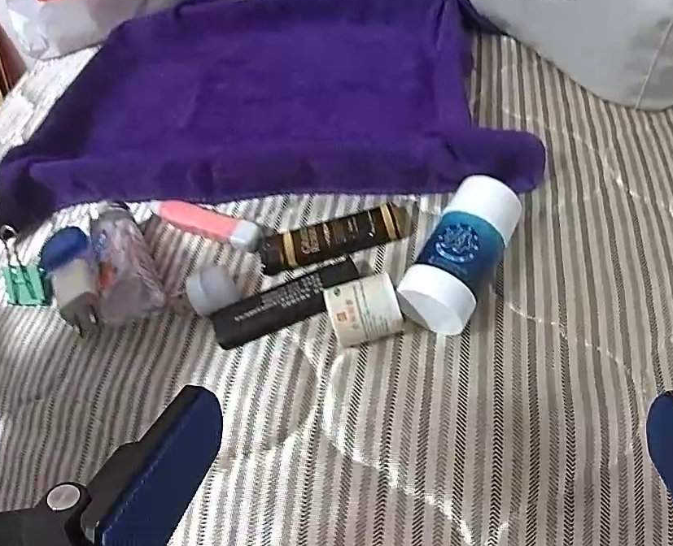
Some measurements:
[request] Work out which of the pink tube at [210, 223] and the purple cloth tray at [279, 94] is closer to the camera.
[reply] pink tube
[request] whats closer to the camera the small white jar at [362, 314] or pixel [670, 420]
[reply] pixel [670, 420]
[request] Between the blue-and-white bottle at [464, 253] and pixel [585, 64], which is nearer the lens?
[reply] blue-and-white bottle at [464, 253]
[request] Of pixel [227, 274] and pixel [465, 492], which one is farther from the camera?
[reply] pixel [227, 274]
